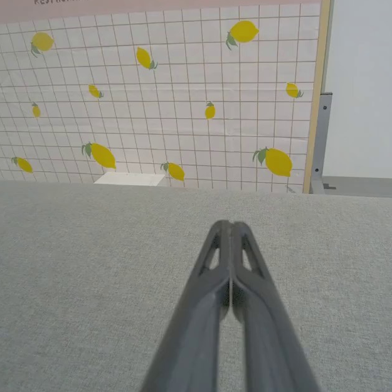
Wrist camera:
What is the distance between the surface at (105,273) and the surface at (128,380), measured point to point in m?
0.118 m.

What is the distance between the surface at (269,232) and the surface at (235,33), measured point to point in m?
0.641 m.

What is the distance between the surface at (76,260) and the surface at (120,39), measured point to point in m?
0.750 m.

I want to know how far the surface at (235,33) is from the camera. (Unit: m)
0.789 m.

